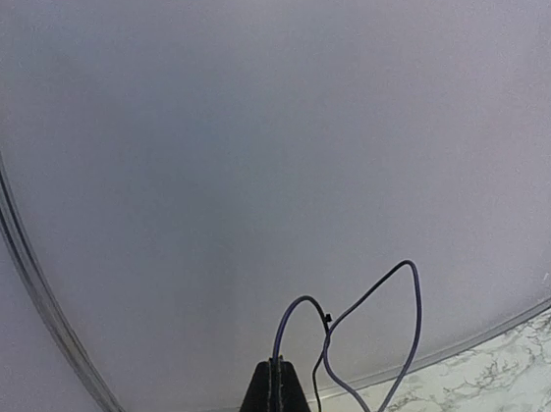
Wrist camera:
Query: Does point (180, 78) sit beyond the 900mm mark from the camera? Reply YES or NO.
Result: NO
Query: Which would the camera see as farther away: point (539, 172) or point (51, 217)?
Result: point (539, 172)
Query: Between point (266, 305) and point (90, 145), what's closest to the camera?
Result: point (90, 145)
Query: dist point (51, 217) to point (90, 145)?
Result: 137mm
